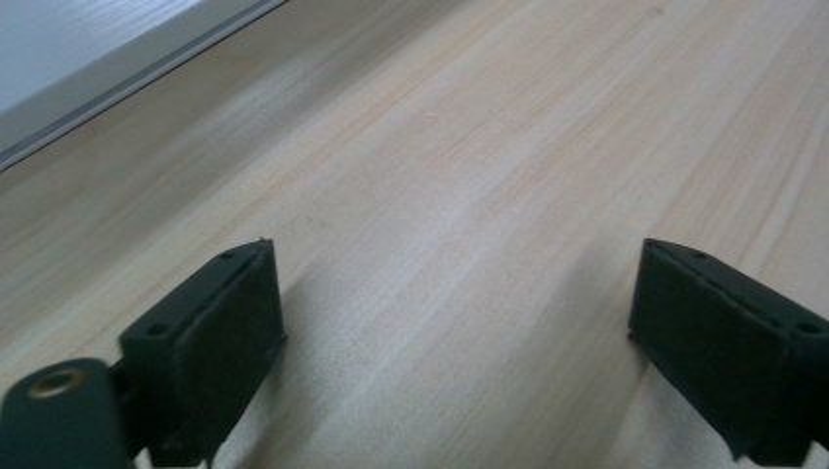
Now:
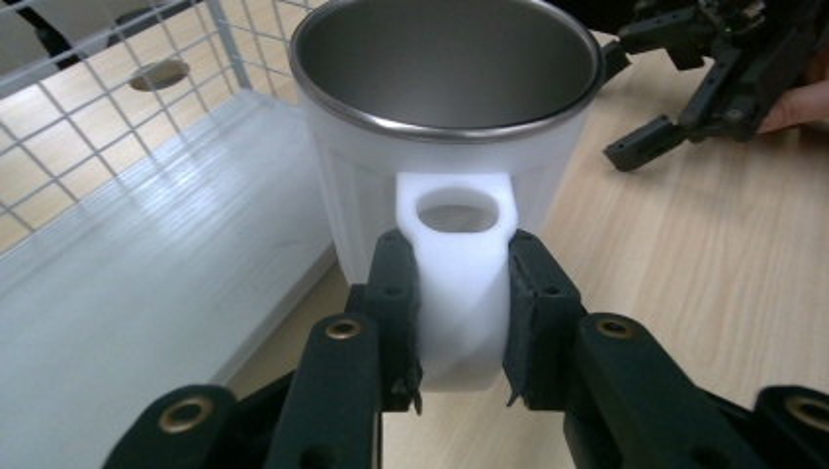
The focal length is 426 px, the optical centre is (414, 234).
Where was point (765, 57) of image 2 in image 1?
out of view
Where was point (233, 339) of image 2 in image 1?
out of view
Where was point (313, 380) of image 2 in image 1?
on the gripper
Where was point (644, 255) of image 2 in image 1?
out of view
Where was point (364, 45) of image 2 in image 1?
out of view
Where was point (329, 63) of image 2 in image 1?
out of view
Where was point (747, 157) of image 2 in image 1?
out of view
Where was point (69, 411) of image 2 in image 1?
out of view
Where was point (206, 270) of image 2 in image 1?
out of view
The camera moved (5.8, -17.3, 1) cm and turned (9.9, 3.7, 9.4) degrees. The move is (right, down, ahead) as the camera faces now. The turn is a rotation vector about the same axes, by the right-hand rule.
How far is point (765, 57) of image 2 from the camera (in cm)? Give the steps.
Match in image 1: out of view, so can't triangulate
Depth ≈ 21.8 cm
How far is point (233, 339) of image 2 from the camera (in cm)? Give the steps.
Match in image 1: out of view, so can't triangulate
Depth ≈ 19.4 cm
